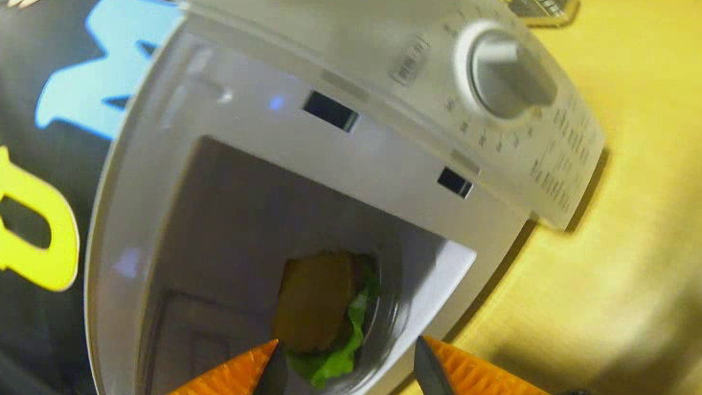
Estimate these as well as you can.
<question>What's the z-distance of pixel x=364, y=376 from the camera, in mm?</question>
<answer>about 219 millimeters</answer>
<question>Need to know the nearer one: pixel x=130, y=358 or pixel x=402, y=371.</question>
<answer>pixel x=130, y=358</answer>
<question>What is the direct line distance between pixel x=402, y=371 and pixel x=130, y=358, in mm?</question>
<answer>about 205 millimeters</answer>
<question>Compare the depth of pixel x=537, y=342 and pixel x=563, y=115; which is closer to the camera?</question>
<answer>pixel x=563, y=115</answer>
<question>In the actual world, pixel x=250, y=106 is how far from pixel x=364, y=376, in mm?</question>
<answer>about 241 millimeters</answer>
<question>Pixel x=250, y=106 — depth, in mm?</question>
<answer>about 103 millimeters</answer>
